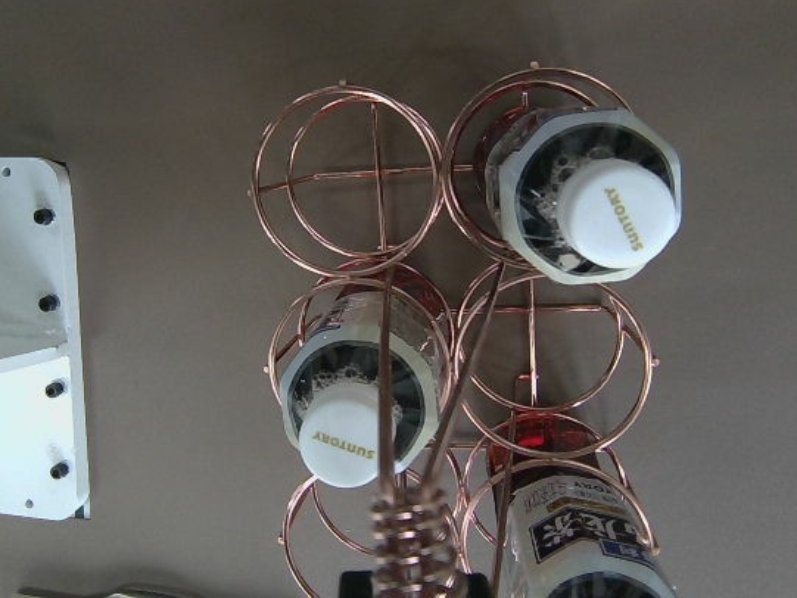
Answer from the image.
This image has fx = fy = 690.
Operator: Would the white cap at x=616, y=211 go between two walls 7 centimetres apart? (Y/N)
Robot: Y
